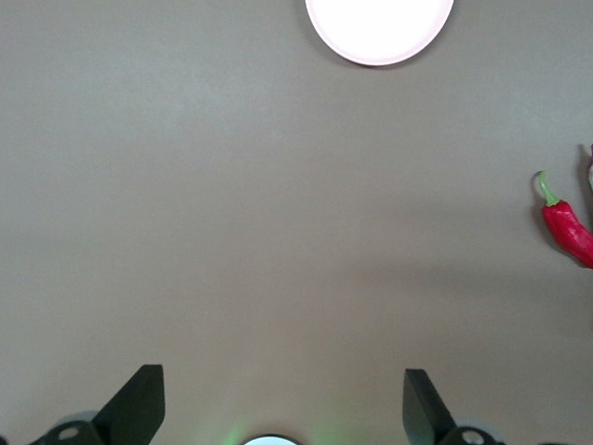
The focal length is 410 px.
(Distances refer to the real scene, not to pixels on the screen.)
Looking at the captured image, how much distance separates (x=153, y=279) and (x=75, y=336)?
18.2cm

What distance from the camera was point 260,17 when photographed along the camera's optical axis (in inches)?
22.92

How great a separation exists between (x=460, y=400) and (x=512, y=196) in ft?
1.164

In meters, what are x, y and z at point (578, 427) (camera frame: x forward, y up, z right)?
(0.670, -0.356, 0.489)

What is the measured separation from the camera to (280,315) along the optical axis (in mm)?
667

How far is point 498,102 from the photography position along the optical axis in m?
0.580

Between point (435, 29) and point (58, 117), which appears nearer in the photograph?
point (435, 29)

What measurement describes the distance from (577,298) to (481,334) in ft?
0.529

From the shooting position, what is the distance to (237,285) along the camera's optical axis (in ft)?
2.173

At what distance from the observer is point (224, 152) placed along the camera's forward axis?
0.622 meters

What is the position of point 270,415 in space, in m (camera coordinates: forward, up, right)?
(0.706, -0.341, -0.047)

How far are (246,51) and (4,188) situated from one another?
1.442 ft

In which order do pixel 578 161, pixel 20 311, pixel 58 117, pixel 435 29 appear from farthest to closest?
pixel 20 311 > pixel 58 117 > pixel 578 161 > pixel 435 29

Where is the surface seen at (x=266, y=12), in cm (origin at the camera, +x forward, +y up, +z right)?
(58.1, 29.5, -4.2)

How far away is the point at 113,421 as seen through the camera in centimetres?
11.4

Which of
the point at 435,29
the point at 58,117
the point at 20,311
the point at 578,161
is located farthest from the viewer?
the point at 20,311

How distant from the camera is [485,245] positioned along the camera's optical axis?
62.2 centimetres

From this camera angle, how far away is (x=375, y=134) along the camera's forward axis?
1.972 feet

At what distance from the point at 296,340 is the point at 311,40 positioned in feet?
1.524

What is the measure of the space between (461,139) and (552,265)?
250 millimetres

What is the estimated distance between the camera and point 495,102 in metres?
0.580

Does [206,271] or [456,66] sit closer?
[456,66]

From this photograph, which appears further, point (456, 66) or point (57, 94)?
point (57, 94)
